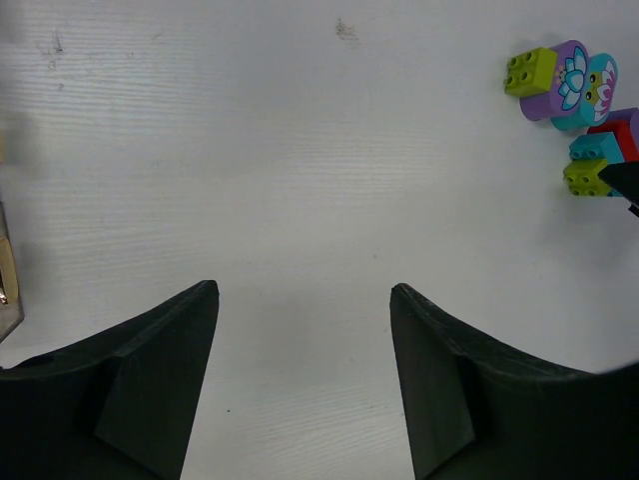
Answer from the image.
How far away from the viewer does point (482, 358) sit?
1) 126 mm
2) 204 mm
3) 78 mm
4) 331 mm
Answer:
3
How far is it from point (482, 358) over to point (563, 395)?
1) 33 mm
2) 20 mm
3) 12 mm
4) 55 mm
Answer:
1
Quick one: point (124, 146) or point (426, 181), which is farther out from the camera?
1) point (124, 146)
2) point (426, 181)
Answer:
2
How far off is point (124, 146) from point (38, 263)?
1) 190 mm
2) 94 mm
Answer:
2
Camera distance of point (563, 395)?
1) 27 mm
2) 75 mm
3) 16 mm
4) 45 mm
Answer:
4
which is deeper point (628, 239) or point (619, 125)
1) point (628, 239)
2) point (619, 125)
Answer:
1
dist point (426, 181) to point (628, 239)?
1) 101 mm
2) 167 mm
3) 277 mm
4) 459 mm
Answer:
3
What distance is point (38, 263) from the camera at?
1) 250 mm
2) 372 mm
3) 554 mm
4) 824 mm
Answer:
1
